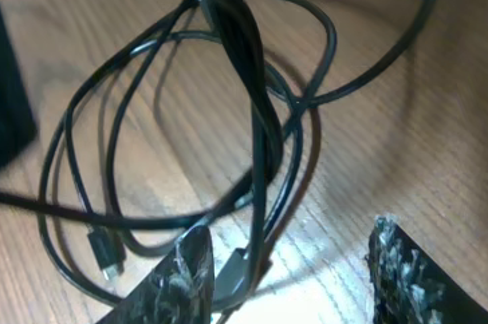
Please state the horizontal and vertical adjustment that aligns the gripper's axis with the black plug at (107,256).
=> Move 9.6 cm left and 9.9 cm down.
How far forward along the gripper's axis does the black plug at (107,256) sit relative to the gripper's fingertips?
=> 11.0 cm in the pointing direction.
